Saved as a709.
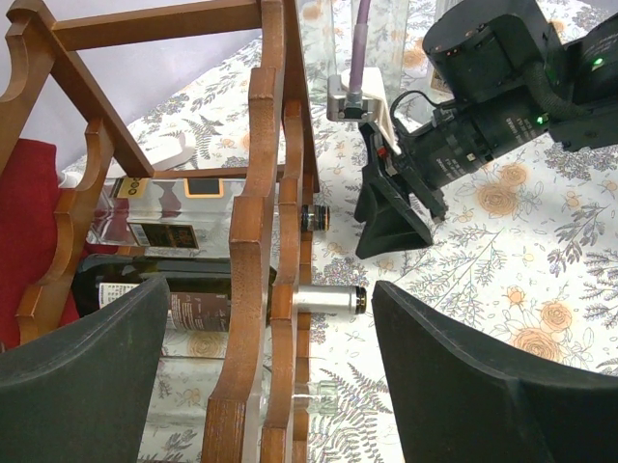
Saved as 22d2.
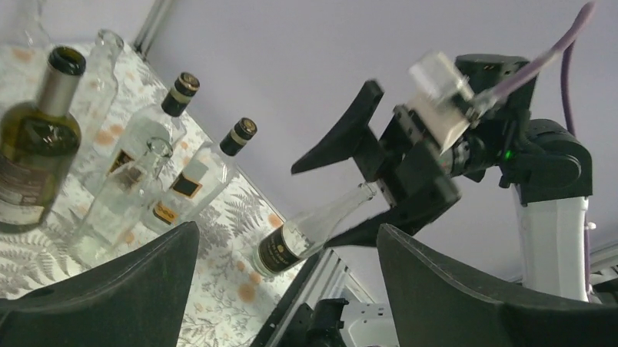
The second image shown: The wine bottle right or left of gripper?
left
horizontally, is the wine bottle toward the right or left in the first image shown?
left
